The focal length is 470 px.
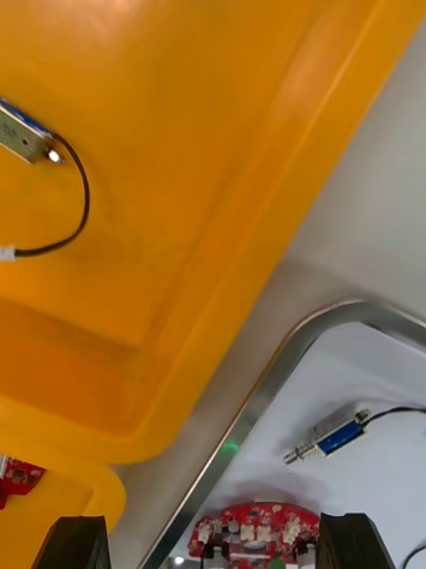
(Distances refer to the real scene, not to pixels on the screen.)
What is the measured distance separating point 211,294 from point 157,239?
0.226ft

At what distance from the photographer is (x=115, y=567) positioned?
0.329 m

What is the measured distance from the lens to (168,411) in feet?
0.638

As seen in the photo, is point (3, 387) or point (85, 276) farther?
point (85, 276)

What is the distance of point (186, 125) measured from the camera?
215 mm

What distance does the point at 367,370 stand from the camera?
26.9cm

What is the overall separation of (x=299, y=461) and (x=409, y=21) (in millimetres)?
242

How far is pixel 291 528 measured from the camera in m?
0.288

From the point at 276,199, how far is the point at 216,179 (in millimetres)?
68

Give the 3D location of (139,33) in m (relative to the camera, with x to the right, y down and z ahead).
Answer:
(-0.030, -0.104, 0.200)

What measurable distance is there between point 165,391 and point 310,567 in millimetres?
197

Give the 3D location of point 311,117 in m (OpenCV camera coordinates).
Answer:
(0.032, -0.054, 0.154)

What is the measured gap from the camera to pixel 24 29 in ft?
0.648

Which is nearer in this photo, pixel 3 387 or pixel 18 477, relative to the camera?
pixel 3 387

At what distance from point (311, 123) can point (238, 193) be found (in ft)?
0.184

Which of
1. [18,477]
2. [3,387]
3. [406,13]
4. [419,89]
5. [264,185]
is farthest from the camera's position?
[18,477]

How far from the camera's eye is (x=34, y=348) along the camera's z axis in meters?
0.224

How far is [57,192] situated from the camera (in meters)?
0.224

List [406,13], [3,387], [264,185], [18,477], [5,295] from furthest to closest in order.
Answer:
[18,477]
[5,295]
[3,387]
[264,185]
[406,13]

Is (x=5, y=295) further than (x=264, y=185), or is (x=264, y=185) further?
(x=5, y=295)

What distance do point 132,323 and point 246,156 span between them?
10.4 cm

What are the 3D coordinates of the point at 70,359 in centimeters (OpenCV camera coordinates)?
(-7.0, 3.7, 23.0)

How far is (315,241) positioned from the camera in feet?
0.793
